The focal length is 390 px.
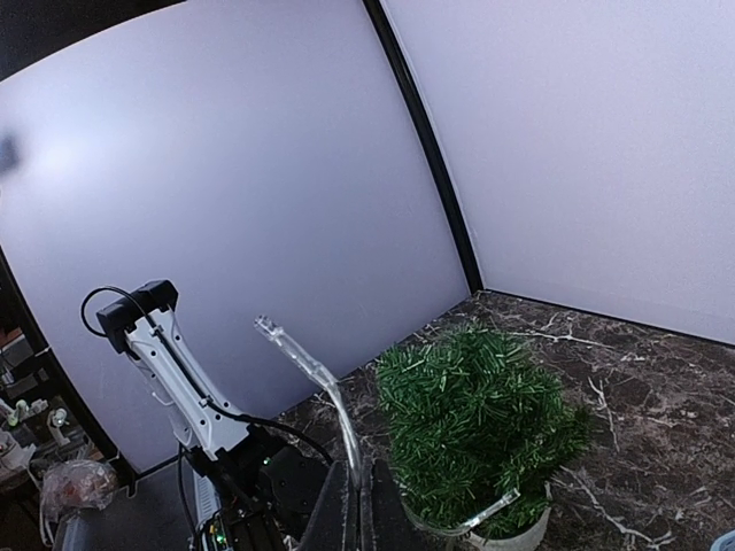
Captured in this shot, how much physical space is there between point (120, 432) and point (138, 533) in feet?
0.798

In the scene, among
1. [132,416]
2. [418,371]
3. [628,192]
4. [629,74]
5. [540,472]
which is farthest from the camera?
[132,416]

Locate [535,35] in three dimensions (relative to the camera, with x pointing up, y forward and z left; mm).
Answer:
(430, 562, -319)

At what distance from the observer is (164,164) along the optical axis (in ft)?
2.338

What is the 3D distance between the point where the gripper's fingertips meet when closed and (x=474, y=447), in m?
0.214

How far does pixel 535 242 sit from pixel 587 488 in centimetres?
56.5

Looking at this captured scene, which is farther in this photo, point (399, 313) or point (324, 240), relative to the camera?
point (399, 313)

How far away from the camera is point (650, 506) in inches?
12.29

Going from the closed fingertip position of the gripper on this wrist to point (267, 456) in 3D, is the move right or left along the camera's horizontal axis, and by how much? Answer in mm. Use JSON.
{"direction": "left", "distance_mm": 98}

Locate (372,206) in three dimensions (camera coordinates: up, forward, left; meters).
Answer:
(0.167, 0.926, -0.038)

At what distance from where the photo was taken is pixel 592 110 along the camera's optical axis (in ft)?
1.804

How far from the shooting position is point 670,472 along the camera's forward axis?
13.15 inches

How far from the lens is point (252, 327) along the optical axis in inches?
32.83

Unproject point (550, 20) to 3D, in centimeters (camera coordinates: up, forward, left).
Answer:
(43.7, 51.8, -33.1)

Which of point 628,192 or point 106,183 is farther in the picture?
point 106,183

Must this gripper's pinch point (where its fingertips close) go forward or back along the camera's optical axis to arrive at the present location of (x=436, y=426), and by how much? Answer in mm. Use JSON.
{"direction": "forward", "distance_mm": 181}

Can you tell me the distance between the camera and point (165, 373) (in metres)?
0.387

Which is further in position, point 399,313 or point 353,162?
point 399,313

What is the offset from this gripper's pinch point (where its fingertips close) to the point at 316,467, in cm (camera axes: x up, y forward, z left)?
(-12.3, 23.7, 3.7)

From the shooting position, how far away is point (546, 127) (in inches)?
25.70

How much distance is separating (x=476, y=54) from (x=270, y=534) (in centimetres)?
95.2

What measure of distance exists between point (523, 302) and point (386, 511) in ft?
2.925

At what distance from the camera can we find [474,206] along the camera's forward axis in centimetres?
94.9

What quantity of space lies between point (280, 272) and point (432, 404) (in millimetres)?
608

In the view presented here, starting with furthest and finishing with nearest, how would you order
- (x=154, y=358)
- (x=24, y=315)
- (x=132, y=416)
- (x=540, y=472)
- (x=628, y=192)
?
(x=132, y=416)
(x=24, y=315)
(x=628, y=192)
(x=154, y=358)
(x=540, y=472)

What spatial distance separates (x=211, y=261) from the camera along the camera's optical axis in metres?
0.781

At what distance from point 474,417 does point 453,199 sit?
2.628 ft
